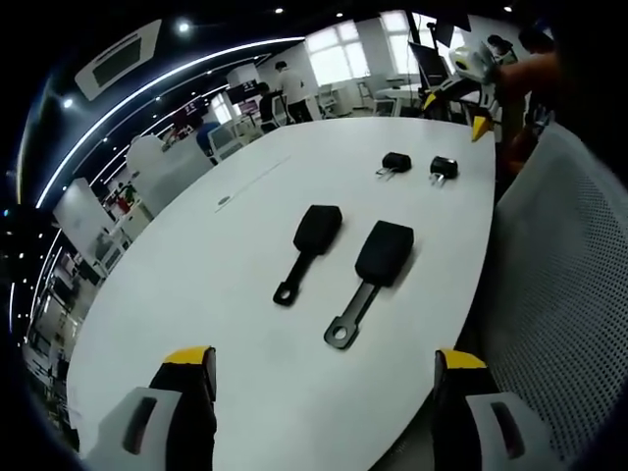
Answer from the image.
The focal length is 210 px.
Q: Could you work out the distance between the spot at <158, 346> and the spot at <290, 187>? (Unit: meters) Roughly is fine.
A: About 0.41 meters
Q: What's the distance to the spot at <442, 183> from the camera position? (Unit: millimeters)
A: About 311 millimeters
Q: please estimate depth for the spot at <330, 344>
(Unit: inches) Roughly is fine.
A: About 8 inches
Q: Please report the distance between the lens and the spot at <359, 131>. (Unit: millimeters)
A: About 578 millimeters
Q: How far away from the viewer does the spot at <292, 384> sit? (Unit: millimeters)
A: About 175 millimeters
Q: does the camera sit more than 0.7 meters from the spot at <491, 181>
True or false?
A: False
